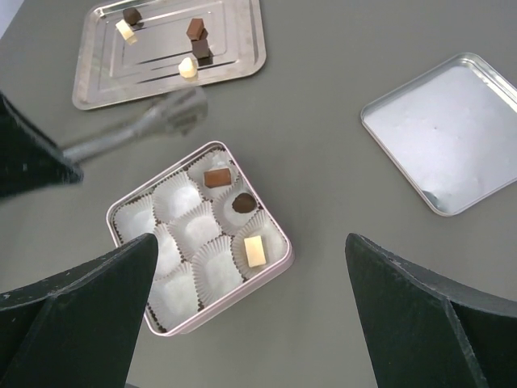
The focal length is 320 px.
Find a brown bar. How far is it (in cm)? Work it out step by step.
Position in the image: (216, 178)
Opposite edges: (204, 180), (230, 176)
Apparent span = √((230 − 204)² + (180 − 176)²) = 26 px
Physical span ≈ 3.5 cm
Depth = focal length × physical span / apparent span = 320 × 3.5 / 26 = 43.1 cm
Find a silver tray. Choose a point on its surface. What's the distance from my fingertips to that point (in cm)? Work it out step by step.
Where the fingertips would meet: at (250, 239), depth ≈ 14.9 cm
Silver tray: at (117, 72), depth ≈ 56.8 cm
Forward = object depth − fingertip depth = 56.8 − 14.9 = 41.9 cm
Right of the fingertips ≈ -25.1 cm
Down from the fingertips ≈ -24.5 cm
Total distance = √(forward² + right² + down²) = √(41.9² + (-25.1)² + (-24.5)²) = 54.6 cm
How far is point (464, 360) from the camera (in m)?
0.07
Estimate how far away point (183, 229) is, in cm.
41.3
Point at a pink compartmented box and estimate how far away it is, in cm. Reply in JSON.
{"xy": [203, 275], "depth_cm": 38.8}
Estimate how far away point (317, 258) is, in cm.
39.0
